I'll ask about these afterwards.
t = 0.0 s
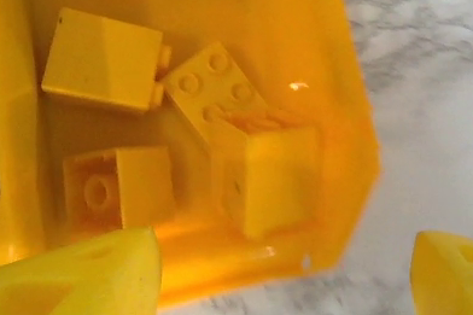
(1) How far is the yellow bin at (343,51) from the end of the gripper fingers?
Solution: around 0.088 m
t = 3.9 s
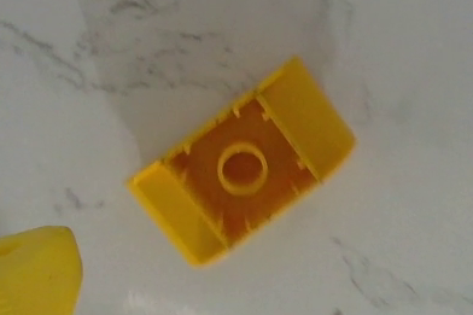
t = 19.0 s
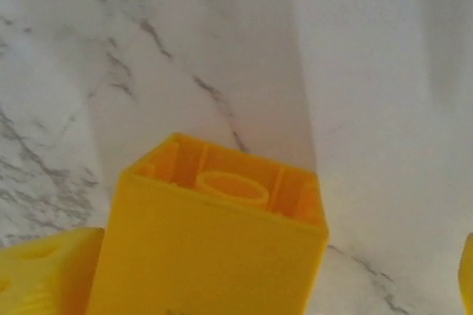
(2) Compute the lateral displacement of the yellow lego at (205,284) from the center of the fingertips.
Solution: left by 0.011 m
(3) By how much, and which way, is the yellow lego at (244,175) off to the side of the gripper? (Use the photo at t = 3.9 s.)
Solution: left by 0.012 m
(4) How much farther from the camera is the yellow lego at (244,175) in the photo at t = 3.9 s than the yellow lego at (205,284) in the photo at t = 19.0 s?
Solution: 0.061 m
